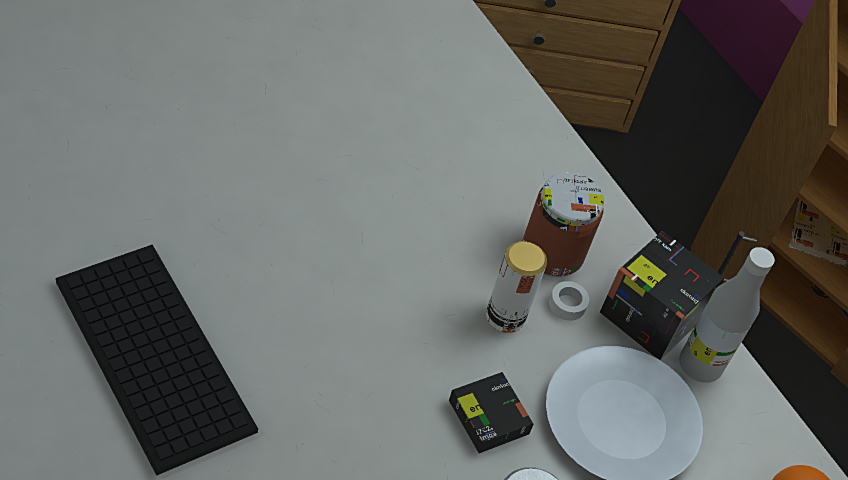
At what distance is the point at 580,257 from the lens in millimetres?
1844

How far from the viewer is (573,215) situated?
177.5 cm

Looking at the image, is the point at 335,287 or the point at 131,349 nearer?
the point at 131,349

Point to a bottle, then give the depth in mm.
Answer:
[726,320], 1695 mm

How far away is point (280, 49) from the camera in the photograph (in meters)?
2.051

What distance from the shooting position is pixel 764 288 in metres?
3.005

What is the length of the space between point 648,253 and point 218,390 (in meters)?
0.575

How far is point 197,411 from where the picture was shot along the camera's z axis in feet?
5.372

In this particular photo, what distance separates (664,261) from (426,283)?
0.311 m

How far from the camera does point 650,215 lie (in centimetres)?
310.1

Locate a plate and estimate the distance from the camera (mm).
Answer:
(624, 414), 1745 mm

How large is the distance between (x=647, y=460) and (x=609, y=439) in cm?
5.3

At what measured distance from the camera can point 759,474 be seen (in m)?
1.726

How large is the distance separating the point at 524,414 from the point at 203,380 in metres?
0.392

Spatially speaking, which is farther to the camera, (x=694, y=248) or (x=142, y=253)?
(x=694, y=248)

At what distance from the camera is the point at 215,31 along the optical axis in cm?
205.3

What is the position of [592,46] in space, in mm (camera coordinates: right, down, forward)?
(368, -422, 3026)

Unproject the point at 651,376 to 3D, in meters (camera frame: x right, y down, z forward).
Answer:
(0.292, 0.175, 1.778)

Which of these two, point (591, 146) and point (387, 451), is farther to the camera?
point (591, 146)
